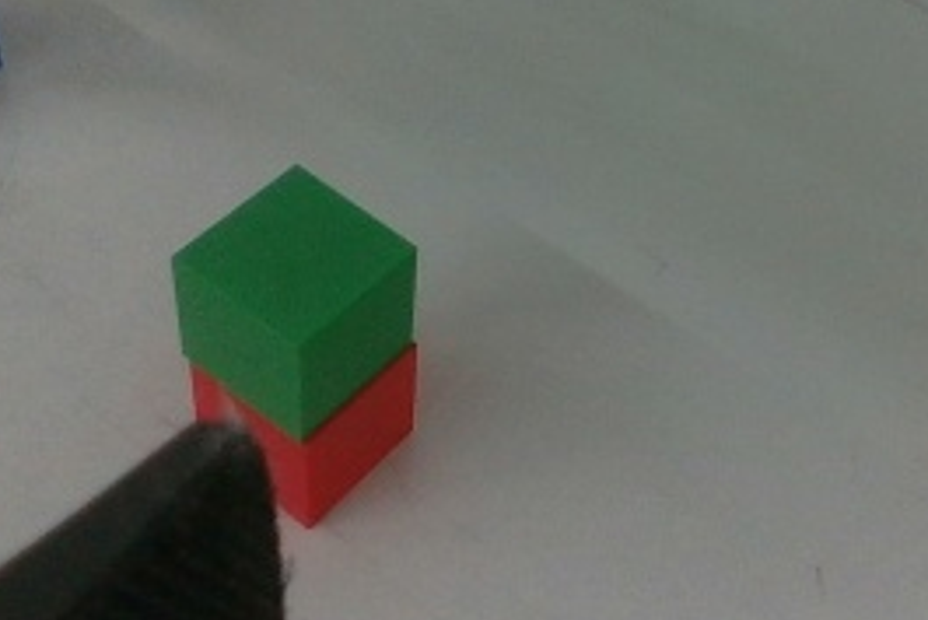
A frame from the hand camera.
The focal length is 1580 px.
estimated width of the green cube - 7.1 cm
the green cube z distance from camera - 46.2 cm
